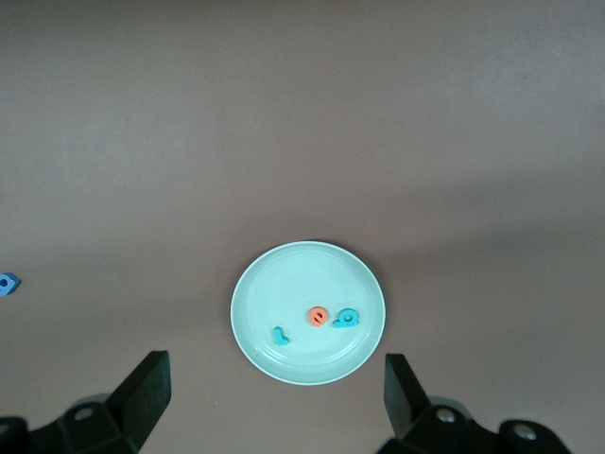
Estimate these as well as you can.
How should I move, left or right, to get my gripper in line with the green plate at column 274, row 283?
left
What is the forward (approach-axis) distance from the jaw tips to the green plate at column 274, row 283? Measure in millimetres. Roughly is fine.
312
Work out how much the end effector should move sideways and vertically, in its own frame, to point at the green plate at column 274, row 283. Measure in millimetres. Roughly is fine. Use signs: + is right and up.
[-26, -48]
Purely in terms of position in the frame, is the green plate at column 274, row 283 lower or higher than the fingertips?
higher
